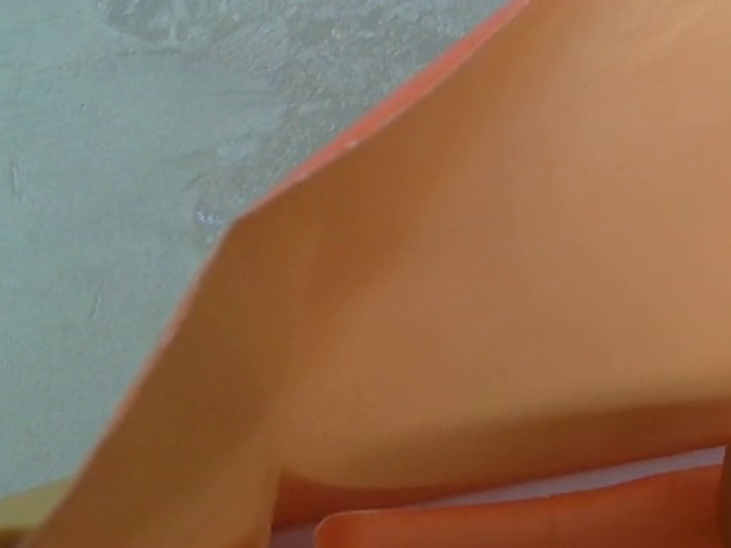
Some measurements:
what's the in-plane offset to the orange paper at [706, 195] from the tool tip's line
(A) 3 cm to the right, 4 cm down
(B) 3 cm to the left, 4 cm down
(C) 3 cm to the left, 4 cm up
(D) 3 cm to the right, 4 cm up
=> D
